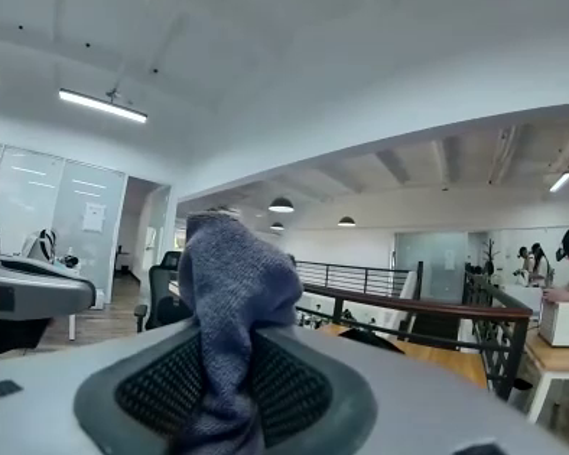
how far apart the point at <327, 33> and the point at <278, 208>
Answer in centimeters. 303 centimeters
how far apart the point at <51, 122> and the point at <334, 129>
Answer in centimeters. 409 centimeters
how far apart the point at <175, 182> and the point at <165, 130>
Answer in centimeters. 104 centimeters
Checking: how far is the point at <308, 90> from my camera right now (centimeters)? 210 centimeters
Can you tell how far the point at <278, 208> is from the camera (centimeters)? 433 centimeters
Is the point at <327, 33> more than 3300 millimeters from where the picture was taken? no
